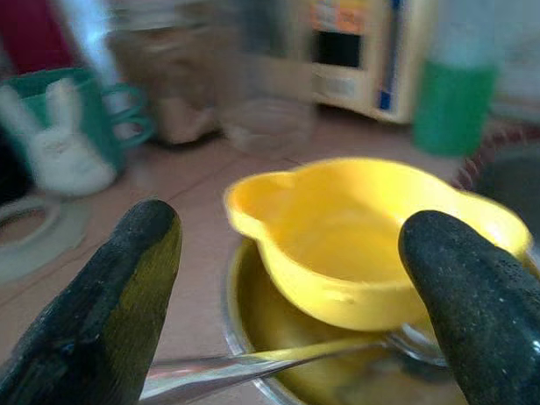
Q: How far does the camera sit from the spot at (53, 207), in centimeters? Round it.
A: I'd say 29 centimeters.
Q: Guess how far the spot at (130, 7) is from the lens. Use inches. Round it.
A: About 12 inches.
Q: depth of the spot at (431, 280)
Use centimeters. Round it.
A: That's 8 centimeters.
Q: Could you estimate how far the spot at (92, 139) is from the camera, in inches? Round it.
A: 11 inches from the camera.
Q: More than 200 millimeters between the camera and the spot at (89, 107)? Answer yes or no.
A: Yes
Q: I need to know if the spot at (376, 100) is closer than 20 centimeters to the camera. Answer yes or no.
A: No
